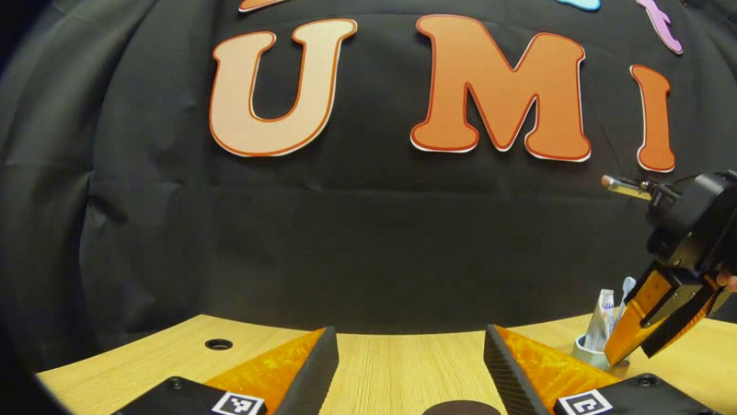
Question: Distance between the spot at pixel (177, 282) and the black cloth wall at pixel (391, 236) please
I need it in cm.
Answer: 50.2 cm

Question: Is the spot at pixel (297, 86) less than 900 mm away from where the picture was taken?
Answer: Yes

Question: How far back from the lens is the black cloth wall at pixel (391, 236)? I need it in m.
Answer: 0.510 m

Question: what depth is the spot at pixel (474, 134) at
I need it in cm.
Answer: 46.6 cm

